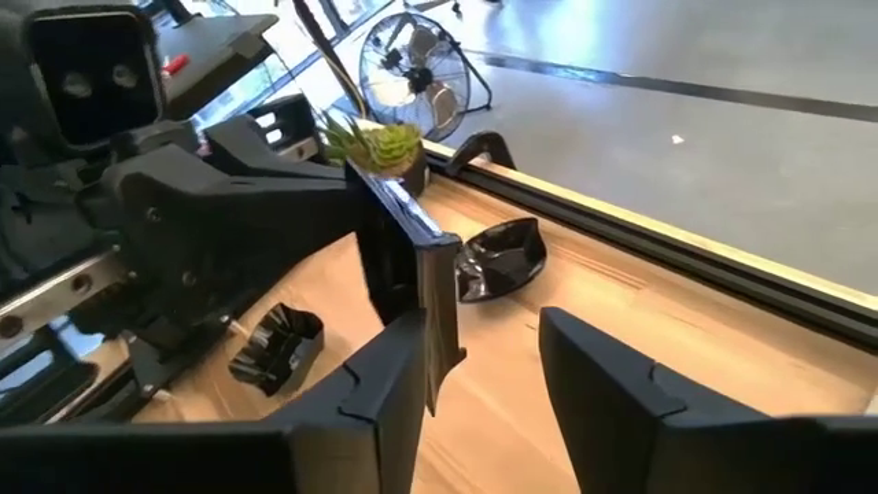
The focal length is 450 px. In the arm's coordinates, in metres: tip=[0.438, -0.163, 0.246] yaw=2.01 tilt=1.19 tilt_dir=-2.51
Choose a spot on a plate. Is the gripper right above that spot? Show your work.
Plate: pixel (410, 254)
Going straight down, the gripper lands: below the image
Offset right in the image ≈ -0.016 m
Offset up in the image ≈ 0.018 m
Image right, in the arm's axes = (cos(yaw), sin(yaw)) = (cos(2.01), sin(2.01)) = (-0.425, 0.905)
Image up, in the arm's axes = (-sin(yaw), cos(yaw)) = (-0.905, -0.425)
Move = offset right · image right + offset up · image up = -0.016 · (-0.425, 0.905) + 0.018 · (-0.905, -0.425) = (-0.009, -0.022) m
New position = tip + move = (0.438, -0.163) + (-0.009, -0.022) = (0.429, -0.185) m
Length of the move = √((-0.009)² + (-0.022)²) = 0.024 m
Lined up (within 0.02 m)? 0.024 ≥ 0.02, so no
